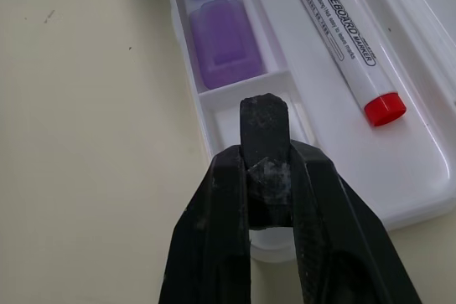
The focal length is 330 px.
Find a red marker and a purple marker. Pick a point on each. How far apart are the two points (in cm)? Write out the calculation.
Red marker: at (374, 91), depth ≈ 12.4 cm
Purple marker: at (229, 56), depth ≈ 13.9 cm
Gap in the image plane ≈ 5.7 cm
Depth gap = 13.9 − 12.4 = 1.5 cm
Straight-line distance = √(gap in the image plane² + depth gap²) = √(5.7² + 1.5²) = 5.9 cm
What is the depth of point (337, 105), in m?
0.134
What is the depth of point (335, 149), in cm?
12.8
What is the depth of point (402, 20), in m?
0.142
